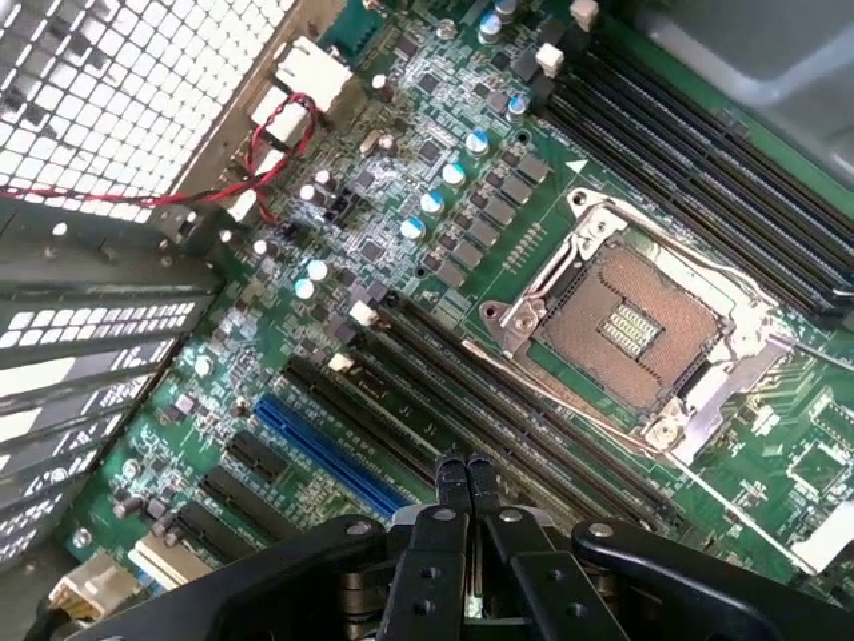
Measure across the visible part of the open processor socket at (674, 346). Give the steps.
True size: about 8.8 cm
Endpoints: (543, 264), (746, 391)
Apparent size = sqrt((746 - 543)^2 + (391 - 264)^2) = 239 px
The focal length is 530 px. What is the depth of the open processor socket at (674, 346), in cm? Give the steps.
Distance = focal length * true size / apparent size = 530 * 8.8 / 239 = 19.5 cm
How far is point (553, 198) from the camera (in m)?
0.207
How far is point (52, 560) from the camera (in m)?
0.235
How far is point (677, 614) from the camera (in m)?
0.088
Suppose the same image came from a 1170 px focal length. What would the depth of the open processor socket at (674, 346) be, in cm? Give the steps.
Distance = focal length * true size / apparent size = 1170 * 8.8 / 239 = 43.1 cm
